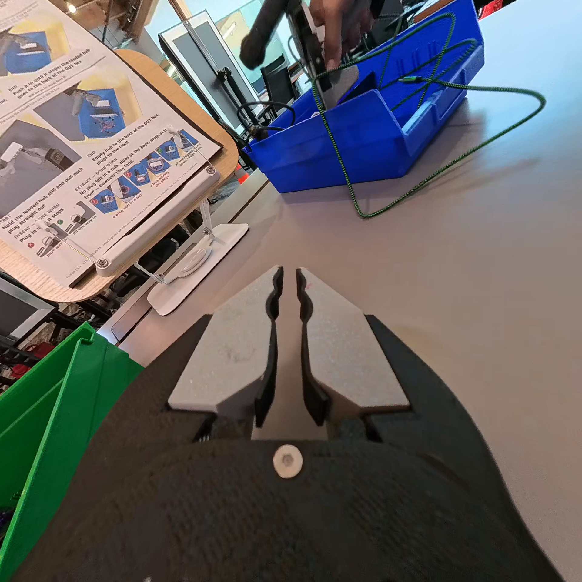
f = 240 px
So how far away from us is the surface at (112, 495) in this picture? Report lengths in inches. 1.8 inches
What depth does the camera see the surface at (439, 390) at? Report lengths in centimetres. 6.8 centimetres
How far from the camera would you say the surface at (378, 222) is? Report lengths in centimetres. 26.7 centimetres
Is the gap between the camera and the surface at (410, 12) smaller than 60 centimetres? No
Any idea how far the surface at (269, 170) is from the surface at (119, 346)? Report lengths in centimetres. 40.8 centimetres
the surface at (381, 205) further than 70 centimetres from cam No
